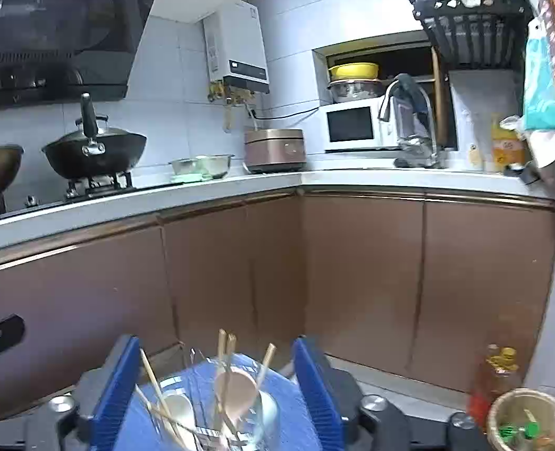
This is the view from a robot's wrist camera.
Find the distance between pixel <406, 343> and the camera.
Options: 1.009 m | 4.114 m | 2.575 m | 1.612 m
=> 1.009 m
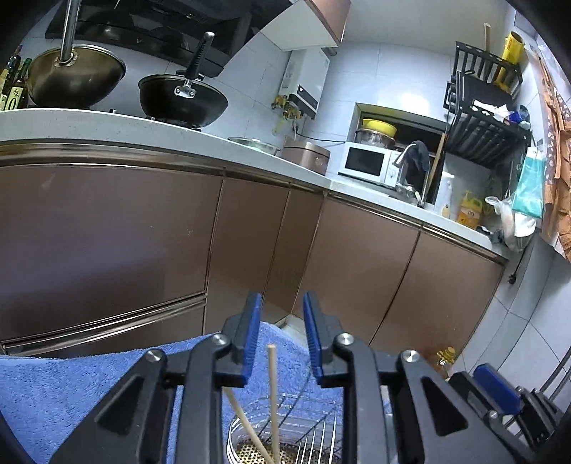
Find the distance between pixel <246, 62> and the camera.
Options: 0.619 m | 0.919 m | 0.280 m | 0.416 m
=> 0.919 m
